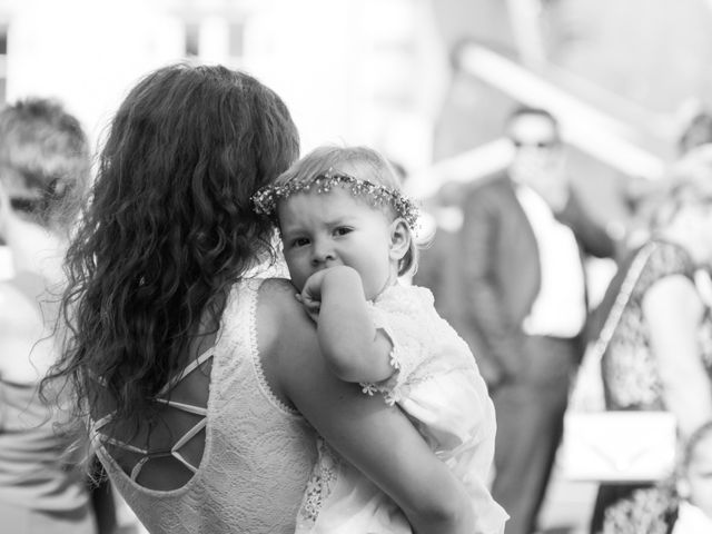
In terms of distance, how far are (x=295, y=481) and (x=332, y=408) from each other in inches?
5.5

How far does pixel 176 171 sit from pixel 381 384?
1.30 feet

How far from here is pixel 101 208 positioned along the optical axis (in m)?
1.60

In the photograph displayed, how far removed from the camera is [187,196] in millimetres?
1537

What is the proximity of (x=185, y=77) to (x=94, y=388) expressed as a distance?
45 centimetres

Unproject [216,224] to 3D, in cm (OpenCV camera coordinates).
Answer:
(-19, -6, 154)

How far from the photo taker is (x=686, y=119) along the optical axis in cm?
515

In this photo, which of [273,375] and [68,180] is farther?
[68,180]

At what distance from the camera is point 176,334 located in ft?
4.92

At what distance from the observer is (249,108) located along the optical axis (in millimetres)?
1557

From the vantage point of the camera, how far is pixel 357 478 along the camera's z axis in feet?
4.93

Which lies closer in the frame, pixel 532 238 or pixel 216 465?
pixel 216 465

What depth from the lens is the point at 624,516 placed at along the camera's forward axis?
4.96 meters

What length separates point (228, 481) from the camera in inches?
58.9

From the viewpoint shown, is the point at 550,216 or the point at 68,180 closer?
the point at 68,180

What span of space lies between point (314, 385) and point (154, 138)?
409 millimetres

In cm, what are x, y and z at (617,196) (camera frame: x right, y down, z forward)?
(118, -32, 515)

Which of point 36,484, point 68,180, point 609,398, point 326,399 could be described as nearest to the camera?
point 326,399

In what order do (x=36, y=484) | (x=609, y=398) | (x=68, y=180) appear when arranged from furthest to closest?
(x=609, y=398)
(x=36, y=484)
(x=68, y=180)

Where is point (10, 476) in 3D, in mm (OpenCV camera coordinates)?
(-832, 505, 2766)

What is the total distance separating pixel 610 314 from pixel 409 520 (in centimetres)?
374

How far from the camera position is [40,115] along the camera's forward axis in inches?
114

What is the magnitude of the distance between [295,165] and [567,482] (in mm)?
3758
